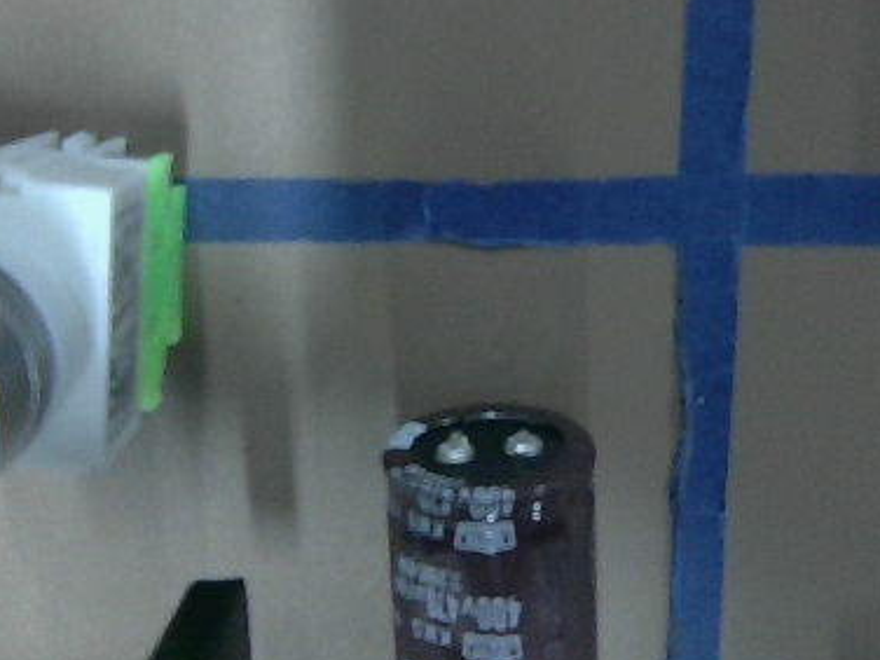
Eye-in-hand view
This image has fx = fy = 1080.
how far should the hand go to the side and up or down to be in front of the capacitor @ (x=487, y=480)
left 1.2 cm; up 2.3 cm
